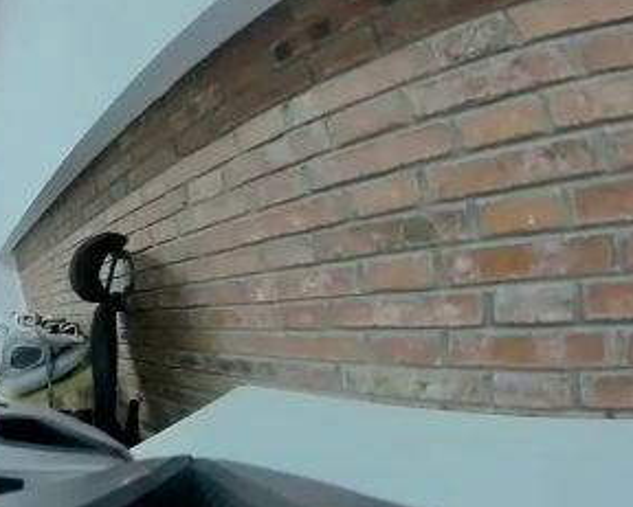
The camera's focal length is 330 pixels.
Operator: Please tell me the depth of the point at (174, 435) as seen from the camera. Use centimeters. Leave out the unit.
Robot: 47.9
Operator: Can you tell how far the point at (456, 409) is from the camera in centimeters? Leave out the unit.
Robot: 47.7
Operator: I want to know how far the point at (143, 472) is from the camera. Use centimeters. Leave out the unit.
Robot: 7.6
